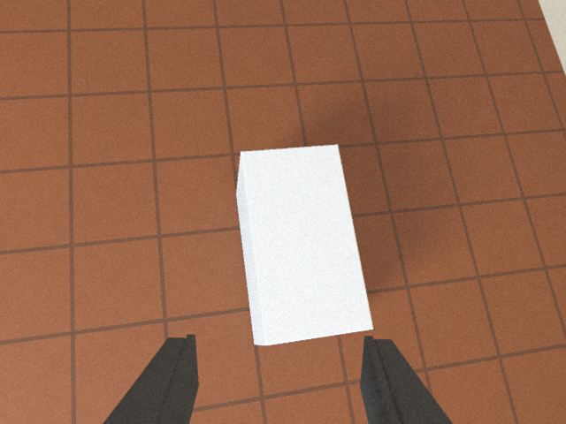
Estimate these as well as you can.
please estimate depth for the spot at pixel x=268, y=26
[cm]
The camera is 29.8 cm from the spot at pixel x=268, y=26.

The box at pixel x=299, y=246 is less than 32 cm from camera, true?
yes

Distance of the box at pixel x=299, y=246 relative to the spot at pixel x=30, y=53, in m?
Approximately 0.214 m.

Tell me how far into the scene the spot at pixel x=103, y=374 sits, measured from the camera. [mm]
Approximately 223 mm.

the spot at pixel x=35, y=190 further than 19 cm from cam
yes

